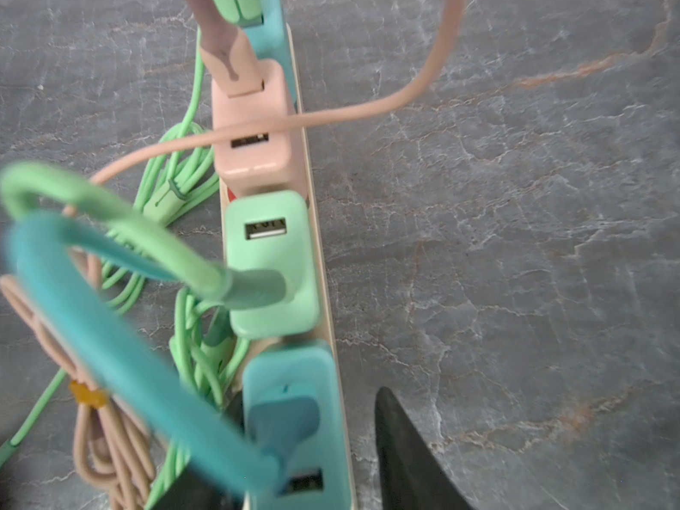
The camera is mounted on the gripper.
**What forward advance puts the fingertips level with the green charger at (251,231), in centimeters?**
1.1

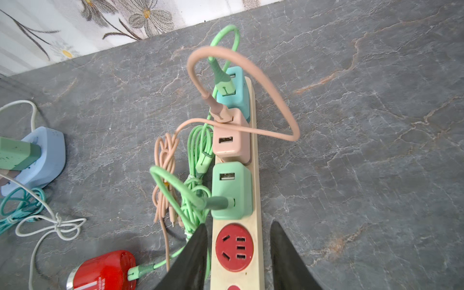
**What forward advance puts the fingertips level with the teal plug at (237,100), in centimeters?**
8.6

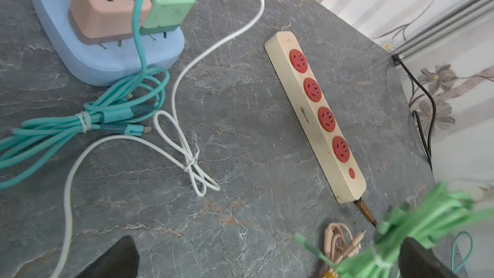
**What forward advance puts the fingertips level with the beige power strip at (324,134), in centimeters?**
23.3

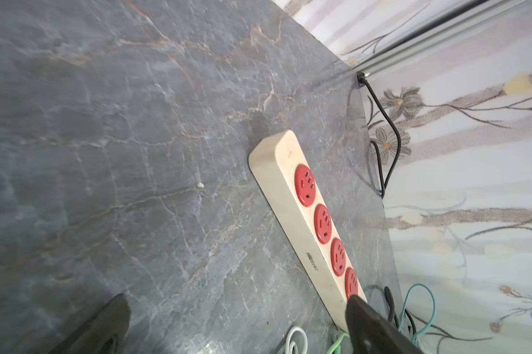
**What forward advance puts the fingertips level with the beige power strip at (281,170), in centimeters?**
9.5

